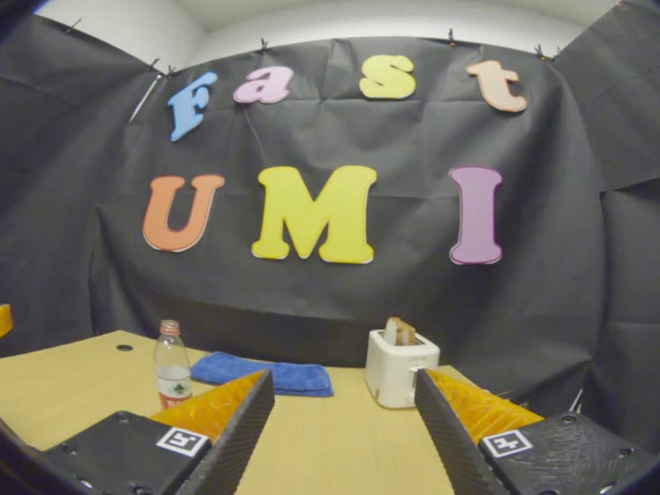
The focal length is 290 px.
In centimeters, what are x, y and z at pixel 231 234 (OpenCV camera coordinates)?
(-29.7, -4.5, 83.4)

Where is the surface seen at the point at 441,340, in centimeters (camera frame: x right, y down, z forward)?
(29.8, 28.7, 70.3)

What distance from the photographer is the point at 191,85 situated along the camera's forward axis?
107.5 cm

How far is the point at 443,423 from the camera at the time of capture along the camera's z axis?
9.3cm

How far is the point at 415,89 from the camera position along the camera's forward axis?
0.825 meters

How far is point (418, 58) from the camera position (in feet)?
2.772

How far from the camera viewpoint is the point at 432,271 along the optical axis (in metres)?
0.703

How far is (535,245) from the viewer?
2.006 ft

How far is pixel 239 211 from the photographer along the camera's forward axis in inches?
33.40

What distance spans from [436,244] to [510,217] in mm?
221

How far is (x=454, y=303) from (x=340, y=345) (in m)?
0.331

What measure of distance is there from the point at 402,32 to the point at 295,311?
54.18 inches

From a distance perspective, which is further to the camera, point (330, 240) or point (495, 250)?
point (330, 240)

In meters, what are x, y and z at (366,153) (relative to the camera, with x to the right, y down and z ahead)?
(0.107, -0.319, 0.819)

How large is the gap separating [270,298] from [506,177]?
75.2 centimetres

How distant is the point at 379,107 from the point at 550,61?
2.556 ft

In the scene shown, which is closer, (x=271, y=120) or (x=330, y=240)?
(x=330, y=240)

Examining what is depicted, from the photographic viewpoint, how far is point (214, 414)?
0.315ft

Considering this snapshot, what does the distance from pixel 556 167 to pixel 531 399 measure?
753 millimetres

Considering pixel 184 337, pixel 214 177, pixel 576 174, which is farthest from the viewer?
pixel 214 177

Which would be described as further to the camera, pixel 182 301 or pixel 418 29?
pixel 418 29

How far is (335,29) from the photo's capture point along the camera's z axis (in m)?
1.017

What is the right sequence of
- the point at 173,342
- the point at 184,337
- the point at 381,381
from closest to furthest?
the point at 173,342 → the point at 381,381 → the point at 184,337
